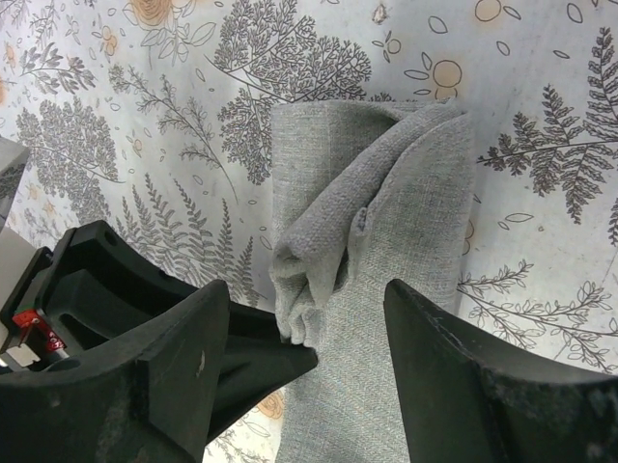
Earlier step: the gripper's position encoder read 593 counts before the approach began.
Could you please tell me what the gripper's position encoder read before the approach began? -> The gripper's position encoder read 593 counts.
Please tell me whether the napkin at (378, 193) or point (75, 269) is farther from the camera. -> point (75, 269)
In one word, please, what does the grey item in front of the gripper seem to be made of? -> Fabric
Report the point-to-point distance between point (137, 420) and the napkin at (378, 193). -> roughly 0.104 metres
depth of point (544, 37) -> roughly 0.138 metres
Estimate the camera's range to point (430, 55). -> roughly 0.159 metres
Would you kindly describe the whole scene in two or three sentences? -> A grey cloth lies partly folded and bunched up on a white surface decorated with leafy sprigs, ferns and round yellow-orange shapes. The dark fingers of a gripper reach in from the bottom of the view, close to the cloth. Part of a grey or silver object is visible at the left edge.
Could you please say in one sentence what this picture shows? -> A black robotic gripper is positioned over a folded grey cloth lying on a white surface printed with plants.
